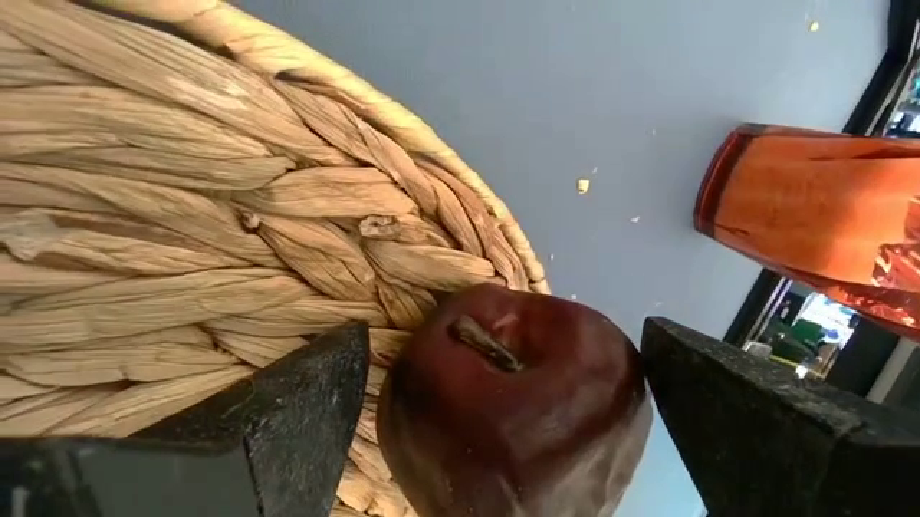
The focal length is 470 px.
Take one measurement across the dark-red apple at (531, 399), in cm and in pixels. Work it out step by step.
True size ≈ 5.9 cm
Edges: (380, 399), (649, 399)
Apparent size = 649 - 380 = 269 px
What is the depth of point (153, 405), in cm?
8.2
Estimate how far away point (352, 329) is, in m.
0.098
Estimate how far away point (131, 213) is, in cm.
6.7
